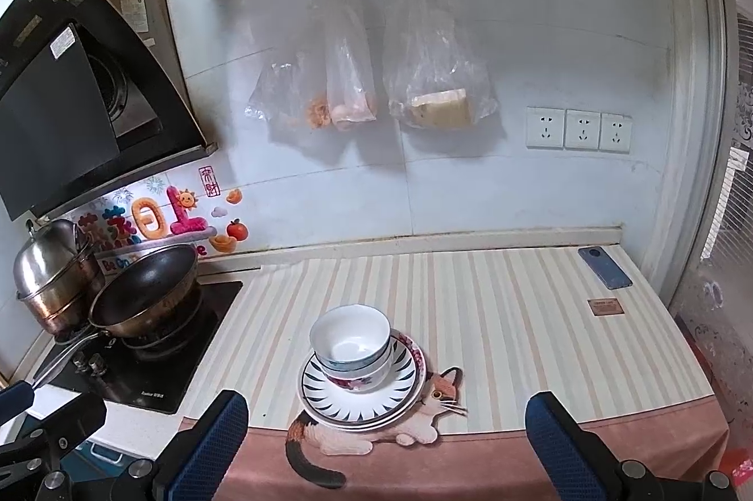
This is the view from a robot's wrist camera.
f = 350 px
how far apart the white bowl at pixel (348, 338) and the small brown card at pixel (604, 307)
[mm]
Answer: Roughly 479 mm
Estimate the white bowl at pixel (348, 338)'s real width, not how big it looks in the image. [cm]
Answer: Roughly 10.8 cm
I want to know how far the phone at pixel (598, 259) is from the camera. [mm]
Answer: Roughly 689 mm
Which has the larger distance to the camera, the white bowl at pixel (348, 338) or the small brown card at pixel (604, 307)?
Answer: The small brown card
